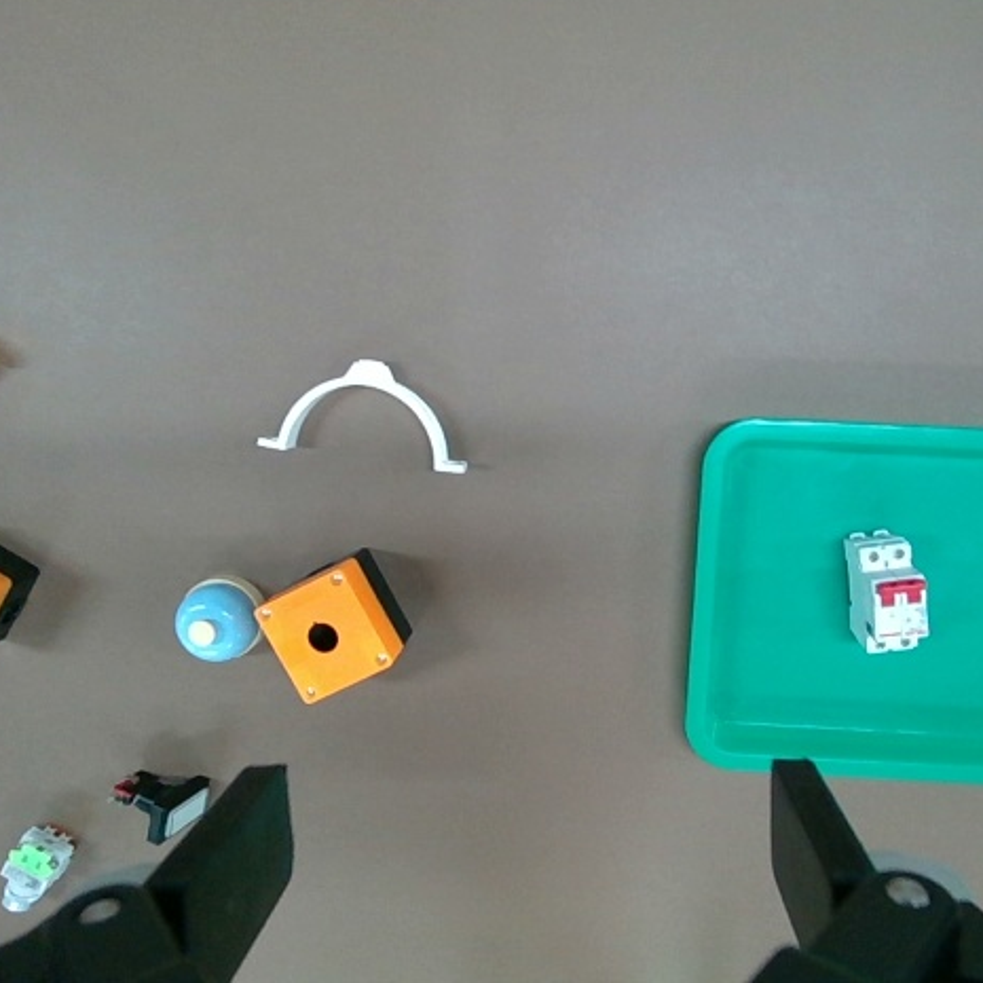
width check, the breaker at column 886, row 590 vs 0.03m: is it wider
yep
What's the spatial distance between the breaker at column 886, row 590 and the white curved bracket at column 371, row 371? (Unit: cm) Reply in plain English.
From the breaker at column 886, row 590 to the white curved bracket at column 371, row 371 it is 38.8cm.
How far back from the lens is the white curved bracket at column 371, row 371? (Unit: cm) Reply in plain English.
The depth of the white curved bracket at column 371, row 371 is 58.7cm.
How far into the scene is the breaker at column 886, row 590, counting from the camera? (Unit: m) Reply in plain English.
The breaker at column 886, row 590 is at a depth of 0.542m.
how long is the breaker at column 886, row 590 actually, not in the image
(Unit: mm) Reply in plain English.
End to end, the breaker at column 886, row 590 spans about 85mm.
